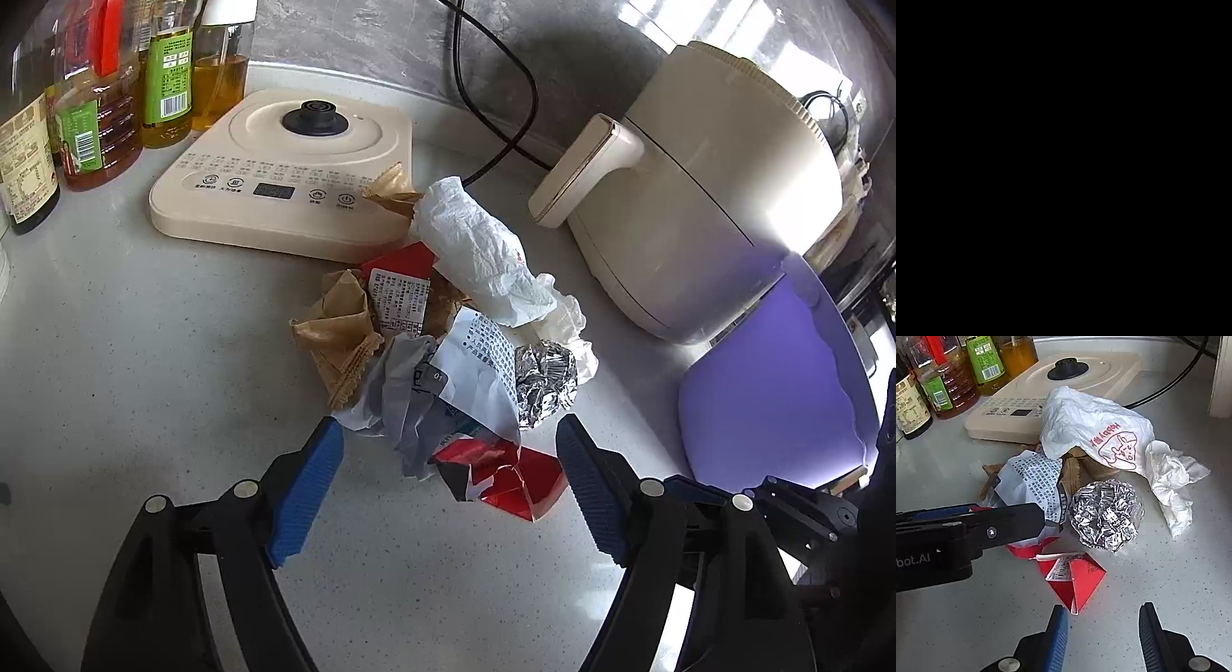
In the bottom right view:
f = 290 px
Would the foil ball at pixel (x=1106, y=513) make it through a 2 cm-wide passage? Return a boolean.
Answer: false
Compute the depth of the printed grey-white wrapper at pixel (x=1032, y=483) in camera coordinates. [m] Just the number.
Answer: 0.176
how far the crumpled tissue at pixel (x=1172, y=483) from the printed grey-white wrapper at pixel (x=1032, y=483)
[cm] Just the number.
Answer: 9.6
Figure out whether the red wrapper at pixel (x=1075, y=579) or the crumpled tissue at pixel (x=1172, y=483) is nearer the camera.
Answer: red wrapper
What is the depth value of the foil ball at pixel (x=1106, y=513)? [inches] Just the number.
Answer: 7.1
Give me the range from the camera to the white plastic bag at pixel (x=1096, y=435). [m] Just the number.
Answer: 0.197
